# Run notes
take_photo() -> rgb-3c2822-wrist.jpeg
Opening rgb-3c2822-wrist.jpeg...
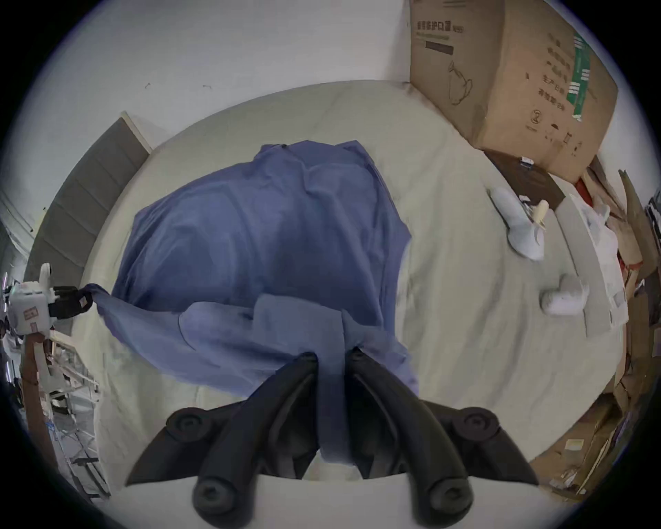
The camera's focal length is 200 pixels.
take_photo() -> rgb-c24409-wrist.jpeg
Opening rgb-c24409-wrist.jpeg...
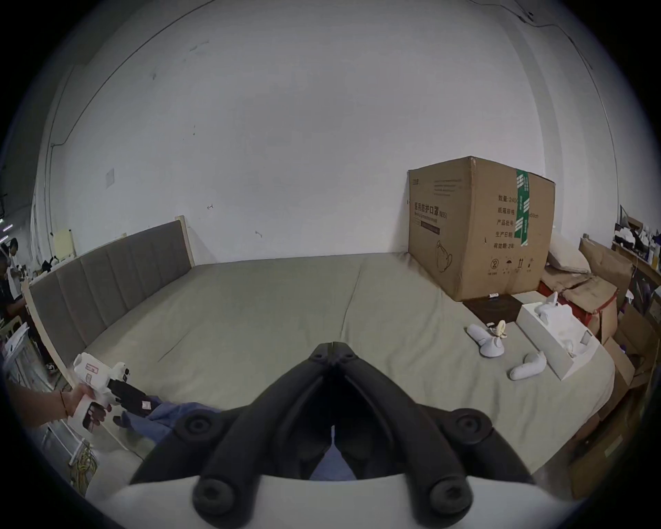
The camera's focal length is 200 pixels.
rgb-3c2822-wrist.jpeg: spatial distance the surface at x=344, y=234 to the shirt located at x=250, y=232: 12.6 cm.
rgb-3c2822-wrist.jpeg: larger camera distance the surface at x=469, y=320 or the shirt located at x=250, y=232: The shirt located at x=250, y=232.
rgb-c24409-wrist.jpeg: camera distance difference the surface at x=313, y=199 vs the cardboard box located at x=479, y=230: 56.8 cm.
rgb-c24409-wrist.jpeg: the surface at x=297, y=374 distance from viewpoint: 7.9 cm.
